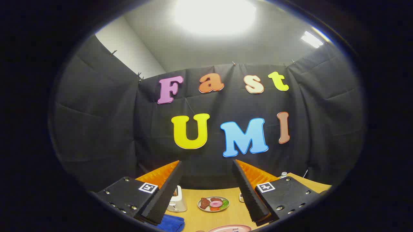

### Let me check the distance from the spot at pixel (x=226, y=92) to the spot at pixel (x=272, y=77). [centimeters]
about 53.2 centimeters

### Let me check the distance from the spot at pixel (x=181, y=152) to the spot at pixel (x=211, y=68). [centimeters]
about 87.8 centimeters

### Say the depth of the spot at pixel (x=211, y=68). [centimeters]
about 88.7 centimeters

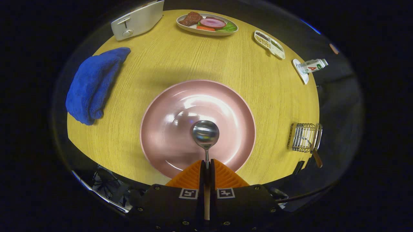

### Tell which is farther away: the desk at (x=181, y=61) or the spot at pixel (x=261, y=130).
the spot at pixel (x=261, y=130)

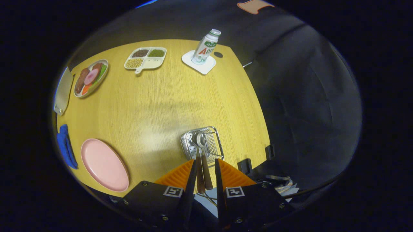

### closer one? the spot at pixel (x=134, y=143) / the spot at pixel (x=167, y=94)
the spot at pixel (x=134, y=143)

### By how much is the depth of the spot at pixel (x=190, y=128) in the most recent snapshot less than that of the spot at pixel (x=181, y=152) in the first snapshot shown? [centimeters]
41.5 centimeters

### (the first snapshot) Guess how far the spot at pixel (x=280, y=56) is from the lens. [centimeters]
about 125.7 centimeters

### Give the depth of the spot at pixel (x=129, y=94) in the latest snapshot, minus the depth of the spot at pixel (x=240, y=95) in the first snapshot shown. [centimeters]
-54.6 centimeters

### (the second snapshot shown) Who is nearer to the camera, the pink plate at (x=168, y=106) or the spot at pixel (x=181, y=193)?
the spot at pixel (x=181, y=193)

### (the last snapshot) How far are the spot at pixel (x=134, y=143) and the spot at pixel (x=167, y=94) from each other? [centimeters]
about 20.8 centimeters

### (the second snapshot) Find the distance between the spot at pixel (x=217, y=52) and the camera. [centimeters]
about 20.7 centimeters

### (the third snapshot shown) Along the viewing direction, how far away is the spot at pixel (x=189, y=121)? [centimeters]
about 33.0 centimeters

